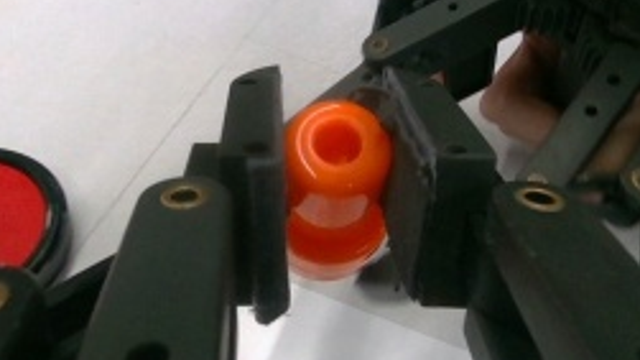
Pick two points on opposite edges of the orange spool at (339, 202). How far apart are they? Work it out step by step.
Real size: about 3.3 cm
Endpoints: (339, 103), (339, 277)
Size in pixels = 277 - 103 = 174 px
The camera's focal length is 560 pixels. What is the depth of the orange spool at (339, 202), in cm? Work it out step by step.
Depth = focal length * real size / size in pixels = 560 * 3.3 / 174 = 10.6 cm
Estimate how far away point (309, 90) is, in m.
0.262
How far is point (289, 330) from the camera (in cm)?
18.7
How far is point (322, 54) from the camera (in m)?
0.279
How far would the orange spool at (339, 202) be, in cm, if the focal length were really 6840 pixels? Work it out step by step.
Depth = focal length * real size / size in pixels = 6840 * 3.3 / 174 = 129.7 cm
